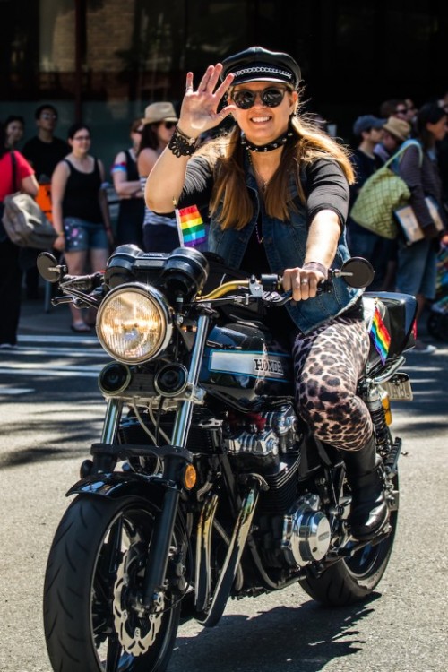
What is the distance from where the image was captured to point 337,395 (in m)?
4.09

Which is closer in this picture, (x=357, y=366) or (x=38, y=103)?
(x=357, y=366)

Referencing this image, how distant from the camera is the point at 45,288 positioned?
1551 cm

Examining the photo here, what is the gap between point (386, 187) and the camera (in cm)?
1120

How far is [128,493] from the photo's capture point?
353 cm

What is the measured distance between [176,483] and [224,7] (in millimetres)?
14839

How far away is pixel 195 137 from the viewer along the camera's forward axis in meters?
4.20

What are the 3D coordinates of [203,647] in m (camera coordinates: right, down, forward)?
(-0.07, 1.04, 4.36)

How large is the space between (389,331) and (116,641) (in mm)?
1820

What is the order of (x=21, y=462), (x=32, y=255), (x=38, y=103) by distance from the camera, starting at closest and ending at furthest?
1. (x=21, y=462)
2. (x=32, y=255)
3. (x=38, y=103)

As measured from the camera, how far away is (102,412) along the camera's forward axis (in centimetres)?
856

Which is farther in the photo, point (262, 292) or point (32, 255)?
point (32, 255)

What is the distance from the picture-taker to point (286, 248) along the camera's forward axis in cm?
440

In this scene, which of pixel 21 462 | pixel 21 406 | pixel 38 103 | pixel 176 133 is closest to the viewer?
pixel 176 133

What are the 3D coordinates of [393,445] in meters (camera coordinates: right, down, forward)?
(0.65, 0.42, 4.97)

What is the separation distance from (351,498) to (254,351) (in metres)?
0.86

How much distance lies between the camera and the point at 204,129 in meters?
4.18

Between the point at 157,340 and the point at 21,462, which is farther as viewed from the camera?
the point at 21,462

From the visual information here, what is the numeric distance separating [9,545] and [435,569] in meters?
1.80

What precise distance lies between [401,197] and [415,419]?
3318 millimetres

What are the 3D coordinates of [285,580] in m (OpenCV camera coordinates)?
(0.19, 0.77, 4.12)

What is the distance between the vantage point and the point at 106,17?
17625 mm

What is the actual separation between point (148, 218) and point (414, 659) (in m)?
6.52
